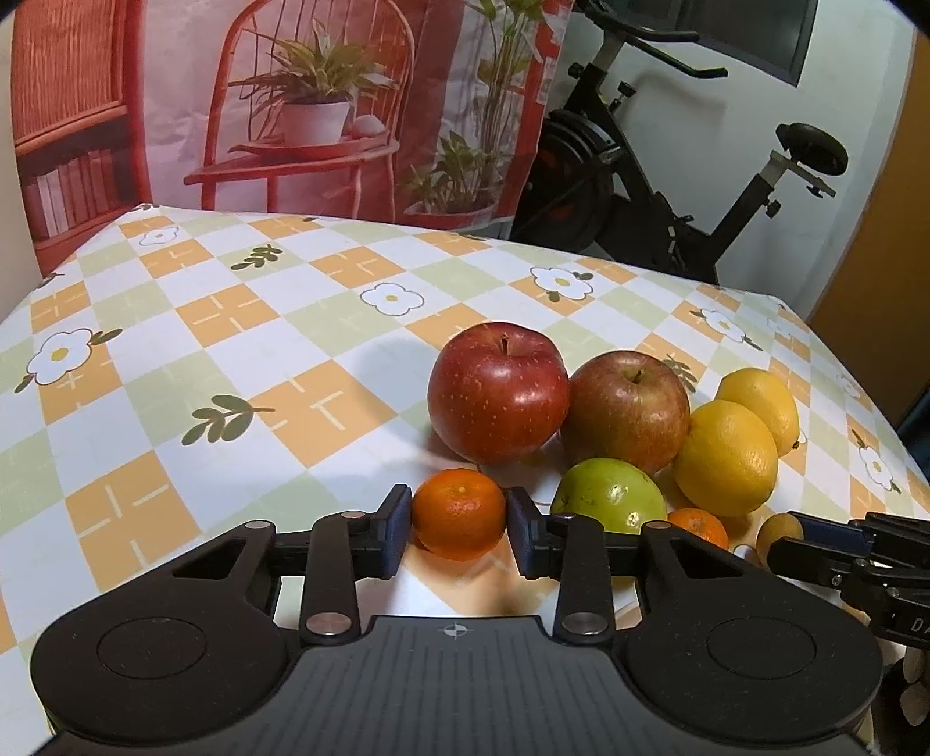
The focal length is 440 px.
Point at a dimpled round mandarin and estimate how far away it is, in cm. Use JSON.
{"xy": [458, 513], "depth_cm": 15.2}
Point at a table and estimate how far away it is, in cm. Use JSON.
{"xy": [175, 373], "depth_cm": 20.8}
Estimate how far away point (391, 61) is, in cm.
66.2
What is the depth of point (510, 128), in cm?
100.8
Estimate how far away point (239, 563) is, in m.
0.076
